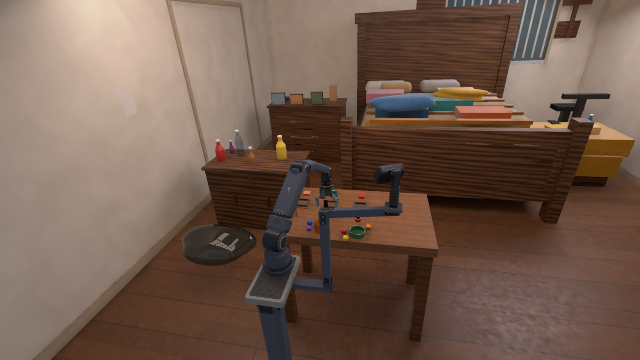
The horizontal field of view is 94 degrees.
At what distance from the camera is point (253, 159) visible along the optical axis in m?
2.939

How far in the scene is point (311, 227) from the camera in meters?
1.803

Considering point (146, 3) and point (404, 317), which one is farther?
point (146, 3)

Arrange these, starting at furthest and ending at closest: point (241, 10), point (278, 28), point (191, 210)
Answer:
point (278, 28) > point (241, 10) > point (191, 210)

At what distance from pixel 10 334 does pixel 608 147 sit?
5.459 metres

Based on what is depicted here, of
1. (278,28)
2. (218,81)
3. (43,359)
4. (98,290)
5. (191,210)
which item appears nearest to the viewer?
(43,359)

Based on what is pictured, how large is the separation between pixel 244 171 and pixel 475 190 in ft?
7.688

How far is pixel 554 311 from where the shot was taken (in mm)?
2141

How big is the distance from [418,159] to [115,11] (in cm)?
292.8

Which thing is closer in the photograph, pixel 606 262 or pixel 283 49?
pixel 606 262

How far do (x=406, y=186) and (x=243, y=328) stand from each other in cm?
208.0

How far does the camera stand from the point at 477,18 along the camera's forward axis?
4.412 m

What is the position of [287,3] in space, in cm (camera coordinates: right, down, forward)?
(-55.1, -299.2, 508.8)

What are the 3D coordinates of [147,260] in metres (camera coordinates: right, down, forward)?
(-1.617, 0.755, 2.814)

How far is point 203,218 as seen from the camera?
3453 millimetres

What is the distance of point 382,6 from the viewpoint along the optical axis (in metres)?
4.831

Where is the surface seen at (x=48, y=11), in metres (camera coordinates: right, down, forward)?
(-1.728, -1.072, 1.910)

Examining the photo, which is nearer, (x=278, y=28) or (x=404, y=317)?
(x=404, y=317)

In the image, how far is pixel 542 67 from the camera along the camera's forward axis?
477.0 centimetres

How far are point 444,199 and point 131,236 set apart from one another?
3268 millimetres

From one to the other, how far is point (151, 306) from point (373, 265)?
183.7cm

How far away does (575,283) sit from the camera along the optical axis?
7.718 ft

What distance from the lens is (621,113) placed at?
3890 mm
